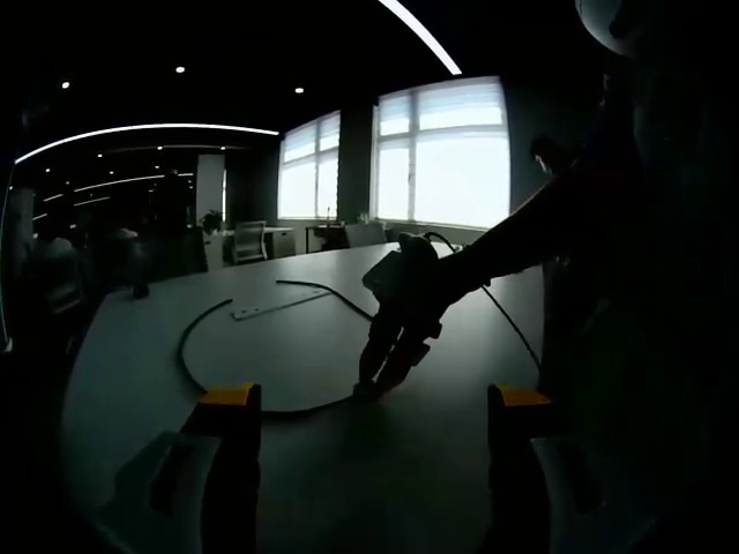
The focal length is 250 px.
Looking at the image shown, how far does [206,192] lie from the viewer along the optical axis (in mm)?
5075

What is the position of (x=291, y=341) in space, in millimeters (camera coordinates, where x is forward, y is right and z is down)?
(428, -151, 115)

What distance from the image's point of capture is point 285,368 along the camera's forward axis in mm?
344

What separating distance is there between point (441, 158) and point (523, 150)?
997 mm

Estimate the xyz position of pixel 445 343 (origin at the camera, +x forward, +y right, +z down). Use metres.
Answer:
(0.435, 0.136, 0.120)

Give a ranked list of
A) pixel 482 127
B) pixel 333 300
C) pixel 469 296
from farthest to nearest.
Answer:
pixel 482 127, pixel 469 296, pixel 333 300

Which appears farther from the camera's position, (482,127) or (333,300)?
(482,127)

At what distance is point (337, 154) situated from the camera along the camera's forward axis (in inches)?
146.97

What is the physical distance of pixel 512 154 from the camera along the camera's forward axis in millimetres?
1932

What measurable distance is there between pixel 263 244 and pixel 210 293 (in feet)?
10.022

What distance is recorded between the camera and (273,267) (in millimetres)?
1027

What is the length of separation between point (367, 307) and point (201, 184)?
6.736 m

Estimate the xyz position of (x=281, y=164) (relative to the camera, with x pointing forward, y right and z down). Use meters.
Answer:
(4.840, -2.075, -2.609)

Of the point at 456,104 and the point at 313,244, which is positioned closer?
the point at 456,104

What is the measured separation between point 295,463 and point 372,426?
0.326 feet

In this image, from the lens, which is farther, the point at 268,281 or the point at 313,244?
the point at 313,244

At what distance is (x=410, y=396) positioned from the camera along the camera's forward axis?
0.975 ft

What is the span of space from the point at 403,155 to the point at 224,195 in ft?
17.921

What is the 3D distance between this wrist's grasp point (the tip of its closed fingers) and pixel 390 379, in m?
0.177

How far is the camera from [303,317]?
53.3cm

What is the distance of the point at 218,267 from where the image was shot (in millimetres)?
3033

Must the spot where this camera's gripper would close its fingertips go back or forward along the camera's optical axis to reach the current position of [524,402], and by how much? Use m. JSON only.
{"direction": "back", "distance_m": 0.038}

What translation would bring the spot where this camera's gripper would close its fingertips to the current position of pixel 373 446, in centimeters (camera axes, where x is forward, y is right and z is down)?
(10.0, -0.3, 11.9)

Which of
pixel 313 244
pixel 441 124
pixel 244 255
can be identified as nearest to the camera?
pixel 441 124

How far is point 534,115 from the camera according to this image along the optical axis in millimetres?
1634

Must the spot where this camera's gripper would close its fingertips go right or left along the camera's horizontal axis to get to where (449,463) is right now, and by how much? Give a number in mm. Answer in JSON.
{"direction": "right", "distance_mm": 75}

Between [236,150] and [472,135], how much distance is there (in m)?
6.469
